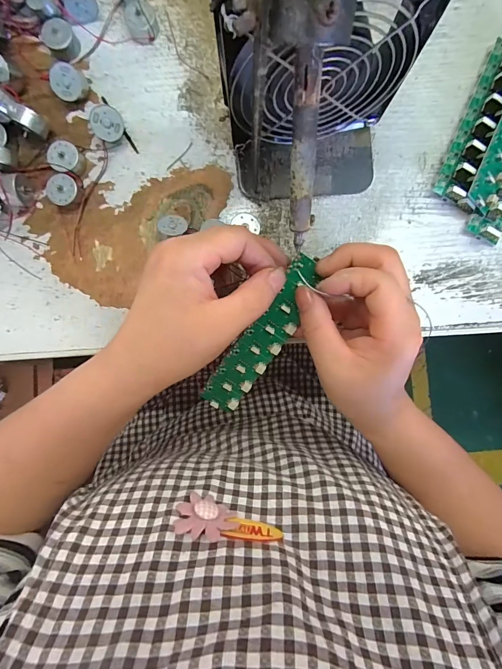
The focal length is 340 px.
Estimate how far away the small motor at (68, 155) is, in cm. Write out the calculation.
Edge pixels: (46, 160), (86, 160)
Real span ≈ 3.1 cm
Apparent span = 86 − 46 = 40 px
Distance from the camera = focal length × real span / apparent span = 340 × 3.1 / 40 = 26.4 cm
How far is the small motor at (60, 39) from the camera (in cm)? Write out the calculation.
Edge pixels: (45, 20), (77, 57)
Real span ≈ 3.8 cm
Apparent span = √((77 − 45)² + (57 − 20)²) = 49 px
Distance from the camera = focal length × real span / apparent span = 340 × 3.8 / 49 = 26.4 cm
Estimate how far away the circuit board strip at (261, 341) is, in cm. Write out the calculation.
Edge pixels: (316, 262), (212, 406)
Real span ≈ 13.1 cm
Apparent span = √((316 − 212)² + (406 − 262)²) = 178 px
Distance from the camera = focal length × real span / apparent span = 340 × 13.1 / 178 = 25.0 cm
